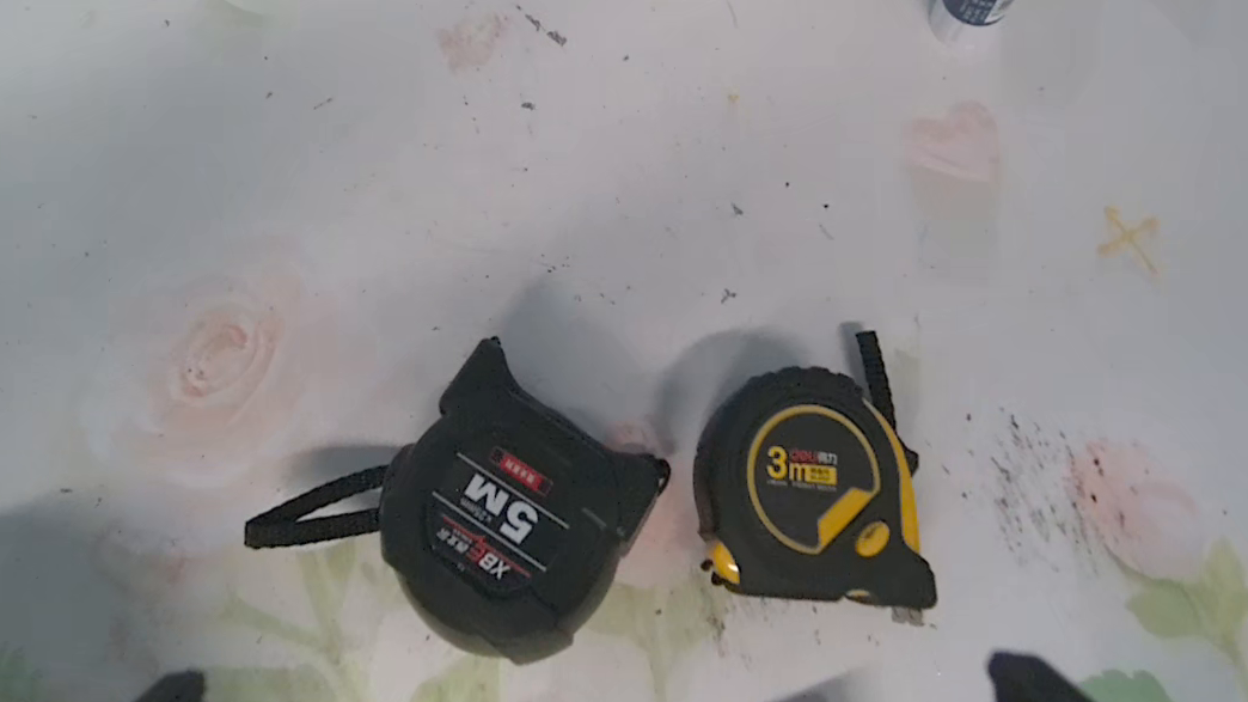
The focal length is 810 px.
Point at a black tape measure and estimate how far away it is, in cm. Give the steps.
Position in the image: (802, 462)
Edges: (697, 500), (914, 467)
Size in the image = √((914 − 697)² + (500 − 467)²) = 219 px
Real size ≈ 6.3 cm
Depth = focal length × real size / size in the image = 810 × 6.3 / 219 = 23.3 cm
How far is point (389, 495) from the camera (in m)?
0.229
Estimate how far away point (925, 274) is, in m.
0.292
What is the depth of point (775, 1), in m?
0.339
